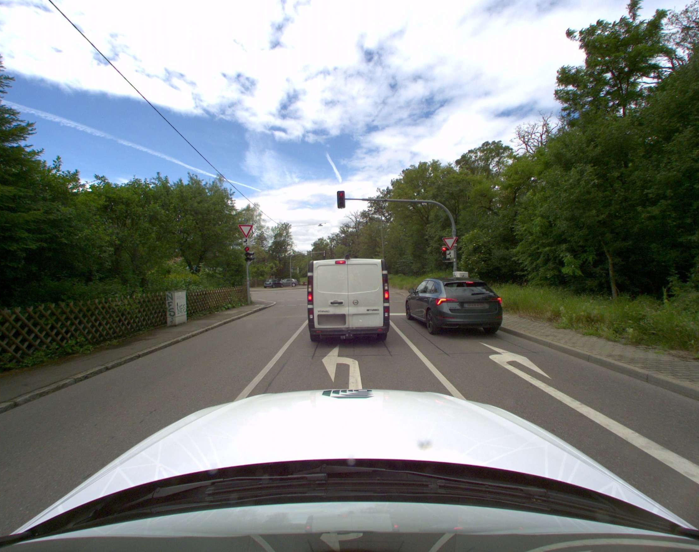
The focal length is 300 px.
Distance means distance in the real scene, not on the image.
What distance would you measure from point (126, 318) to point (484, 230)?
20696 millimetres

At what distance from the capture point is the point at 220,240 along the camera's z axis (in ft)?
55.9

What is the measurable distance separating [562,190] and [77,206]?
15.8 m

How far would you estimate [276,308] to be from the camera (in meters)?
15.9

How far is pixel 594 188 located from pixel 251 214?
60.7m

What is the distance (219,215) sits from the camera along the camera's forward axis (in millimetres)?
17933

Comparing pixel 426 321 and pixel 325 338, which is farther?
pixel 426 321

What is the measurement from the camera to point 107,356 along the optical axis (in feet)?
20.0

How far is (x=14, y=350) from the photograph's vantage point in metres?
5.23

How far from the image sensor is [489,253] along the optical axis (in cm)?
2116

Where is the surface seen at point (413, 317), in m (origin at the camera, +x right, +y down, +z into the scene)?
(2.19, 1.40, 10.51)

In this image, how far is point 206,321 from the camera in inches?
412

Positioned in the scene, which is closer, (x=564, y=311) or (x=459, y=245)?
(x=564, y=311)

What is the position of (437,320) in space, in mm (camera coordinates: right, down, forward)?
(2173, 1087, 7630)

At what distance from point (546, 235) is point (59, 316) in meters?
18.8

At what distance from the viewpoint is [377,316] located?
6712mm

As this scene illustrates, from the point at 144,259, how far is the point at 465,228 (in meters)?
20.6

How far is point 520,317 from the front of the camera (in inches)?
380

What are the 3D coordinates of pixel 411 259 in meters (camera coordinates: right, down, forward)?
(7.86, -2.01, 38.85)

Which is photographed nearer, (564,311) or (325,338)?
(325,338)

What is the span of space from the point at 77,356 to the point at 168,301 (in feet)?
11.6

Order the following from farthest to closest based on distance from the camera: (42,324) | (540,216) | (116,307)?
(540,216)
(116,307)
(42,324)

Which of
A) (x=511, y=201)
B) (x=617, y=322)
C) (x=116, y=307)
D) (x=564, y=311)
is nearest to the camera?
(x=617, y=322)
